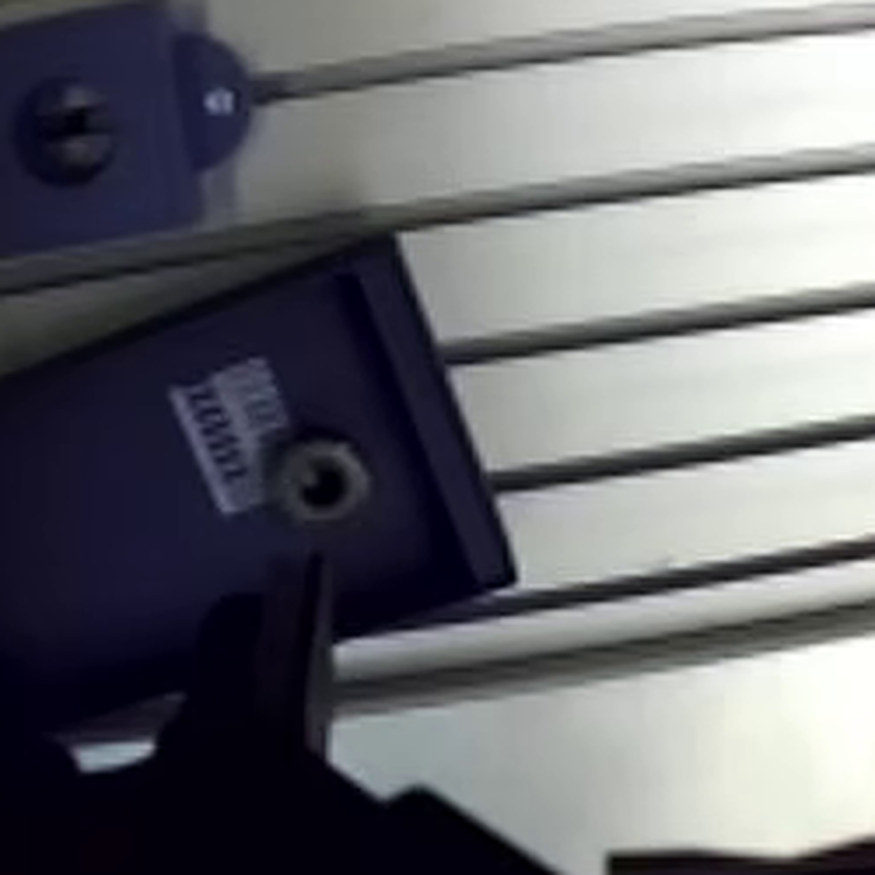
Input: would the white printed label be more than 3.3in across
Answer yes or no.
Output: No
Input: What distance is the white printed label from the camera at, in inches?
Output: About 18.2in
